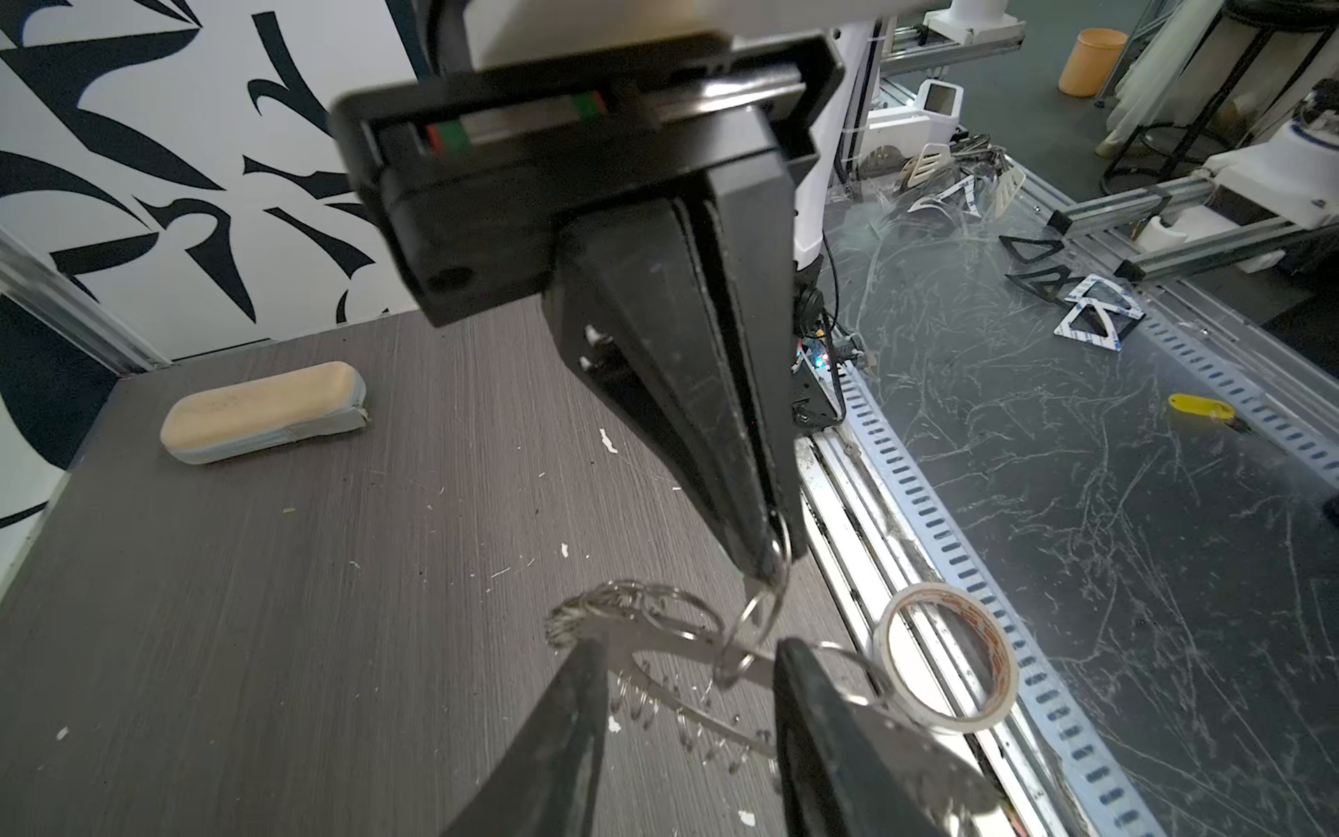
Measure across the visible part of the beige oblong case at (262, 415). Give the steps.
Actual span: about 7.0 cm
Opposite edges: (255, 380), (270, 446)
Span in pixels = sqrt((270 - 255)^2 + (446 - 380)^2) = 68 px
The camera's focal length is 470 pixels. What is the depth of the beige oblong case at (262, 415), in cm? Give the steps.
Depth = focal length * actual span / span in pixels = 470 * 7.0 / 68 = 48.4 cm
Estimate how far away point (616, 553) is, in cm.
41.6
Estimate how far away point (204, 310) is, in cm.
61.1
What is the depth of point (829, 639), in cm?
36.7
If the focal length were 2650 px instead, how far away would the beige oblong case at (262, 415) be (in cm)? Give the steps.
Depth = focal length * actual span / span in pixels = 2650 * 7.0 / 68 = 272.8 cm
